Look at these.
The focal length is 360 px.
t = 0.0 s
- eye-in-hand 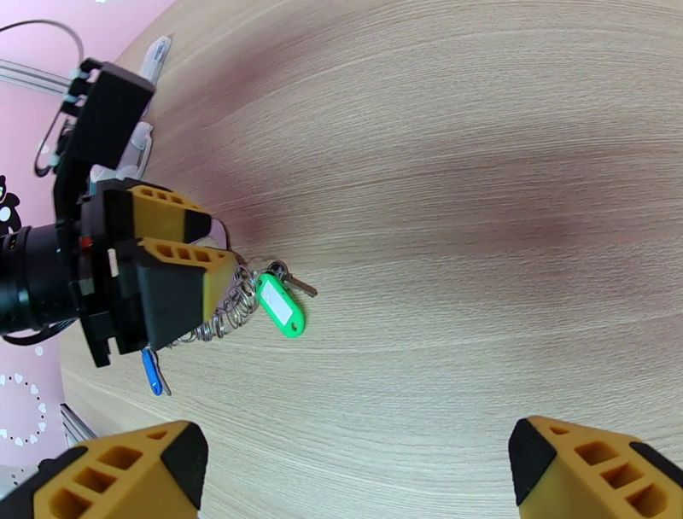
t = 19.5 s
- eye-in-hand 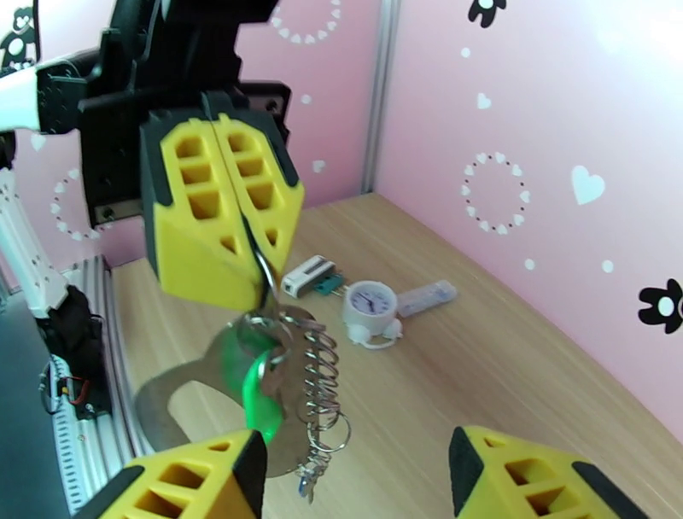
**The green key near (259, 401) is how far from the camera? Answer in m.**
0.115

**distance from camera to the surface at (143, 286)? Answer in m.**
0.590

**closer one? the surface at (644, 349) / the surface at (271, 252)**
surface at (271, 252)

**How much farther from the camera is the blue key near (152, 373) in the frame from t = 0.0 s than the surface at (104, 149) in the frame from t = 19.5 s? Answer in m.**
0.189

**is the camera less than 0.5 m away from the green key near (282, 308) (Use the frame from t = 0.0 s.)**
yep

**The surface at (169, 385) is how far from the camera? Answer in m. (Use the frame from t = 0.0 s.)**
0.288

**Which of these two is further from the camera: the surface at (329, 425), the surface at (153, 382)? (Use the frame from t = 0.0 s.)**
surface at (153, 382)

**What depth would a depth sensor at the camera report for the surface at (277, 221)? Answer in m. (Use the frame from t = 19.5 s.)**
0.111

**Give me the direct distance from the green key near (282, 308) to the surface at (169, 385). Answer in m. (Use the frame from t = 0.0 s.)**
0.166

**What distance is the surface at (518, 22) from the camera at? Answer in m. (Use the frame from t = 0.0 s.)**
0.163

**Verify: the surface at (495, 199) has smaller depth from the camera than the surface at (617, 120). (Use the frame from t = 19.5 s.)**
nope

